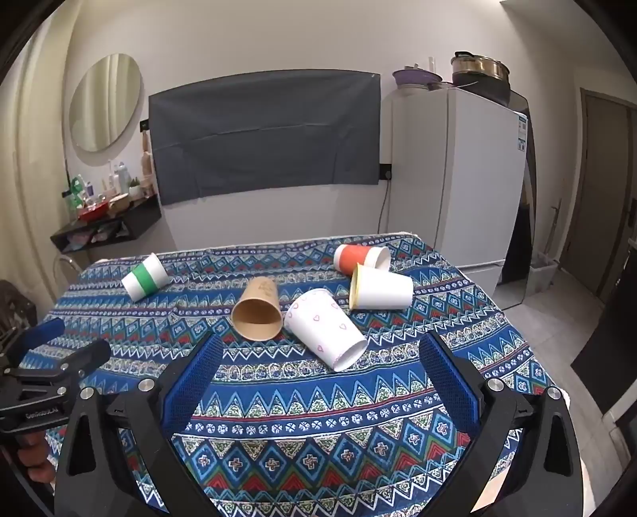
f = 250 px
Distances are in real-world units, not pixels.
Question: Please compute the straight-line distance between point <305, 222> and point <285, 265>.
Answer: 79.6 cm

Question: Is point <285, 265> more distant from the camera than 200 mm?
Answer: Yes

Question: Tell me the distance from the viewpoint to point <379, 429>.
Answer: 21.1 cm

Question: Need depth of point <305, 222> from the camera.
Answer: 127.3 cm

